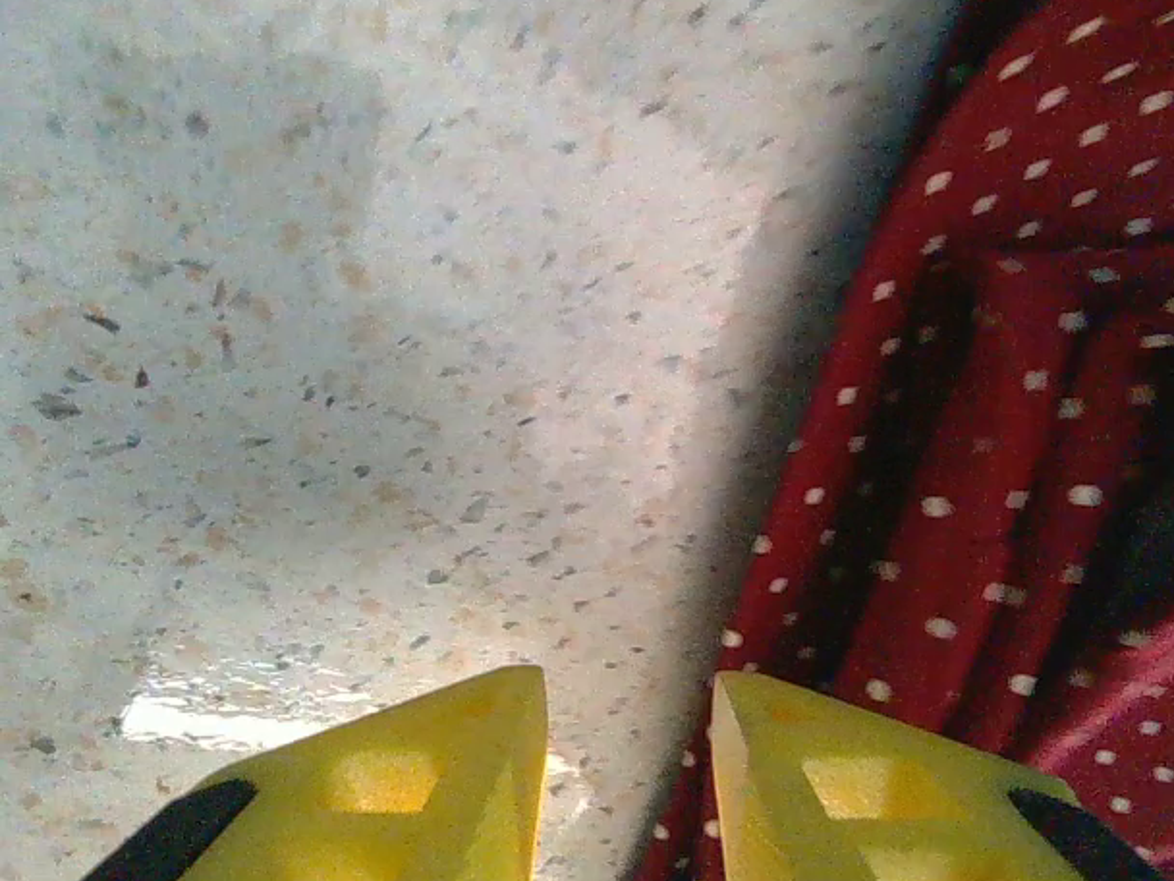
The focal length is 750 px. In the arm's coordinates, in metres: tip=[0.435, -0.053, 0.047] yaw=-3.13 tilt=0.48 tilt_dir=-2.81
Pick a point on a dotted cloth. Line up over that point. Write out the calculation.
Dotted cloth: at (1053, 252)
Where the gripper would land: (537, 585)
Gap right in the image ≈ 0.077 m
Gap up in the image ≈ 0.052 m
Image right, in the arm's axes = (cos(yaw), sin(yaw)) = (cos(-3.13), sin(-3.13)) = (-1.000, -0.012)
Image up, in the arm's axes = (-sin(yaw), cos(yaw)) = (0.012, -1.000)
Move = gap right * image right + gap up * image up = 0.077 * (-1.000, -0.012) + 0.052 * (0.012, -1.000) = (-0.076, -0.053) m
Target = tip + move = (0.435, -0.053) + (-0.076, -0.053) = (0.359, -0.106) m
Length of the move = sqrt((-0.076)^2 + (-0.053)^2) = 0.093 m
Lined up to begin with (within 0.02 m)? 0.093 >= 0.02, so no
